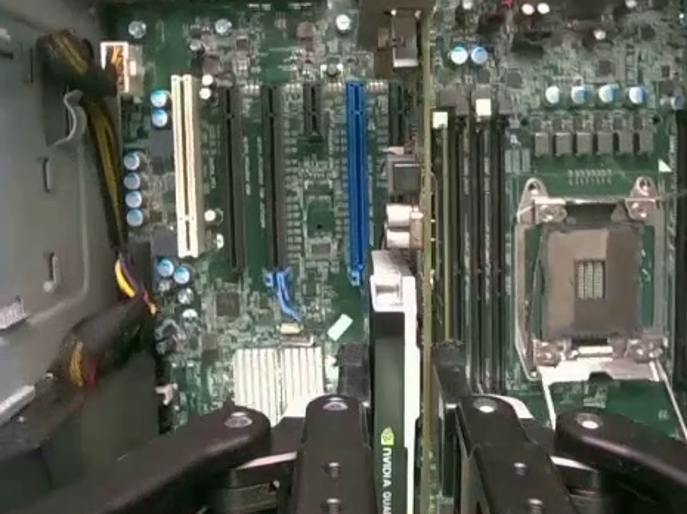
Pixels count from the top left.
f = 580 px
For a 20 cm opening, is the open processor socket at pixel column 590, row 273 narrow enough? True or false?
true

